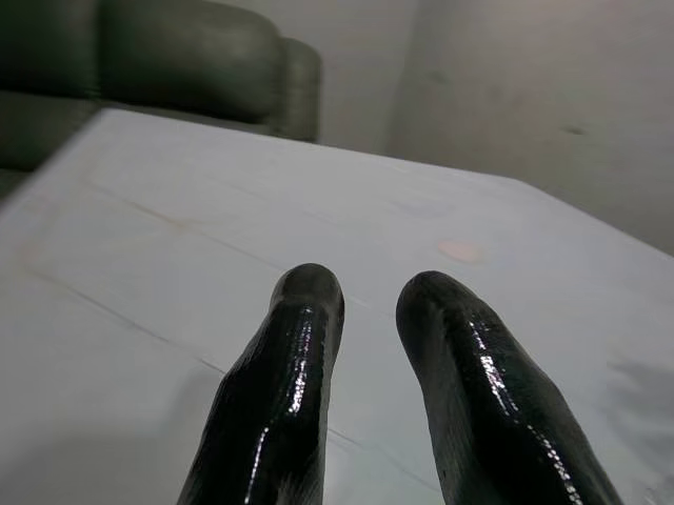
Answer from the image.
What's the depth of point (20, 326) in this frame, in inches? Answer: Looks like 8.1 in.
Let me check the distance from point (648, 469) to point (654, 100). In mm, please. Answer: About 838 mm.
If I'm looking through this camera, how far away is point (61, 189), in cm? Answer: 35.5 cm.
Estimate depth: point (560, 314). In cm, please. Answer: That's 34.4 cm.
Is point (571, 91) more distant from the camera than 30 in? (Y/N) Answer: Y
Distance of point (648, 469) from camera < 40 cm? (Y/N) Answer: Y
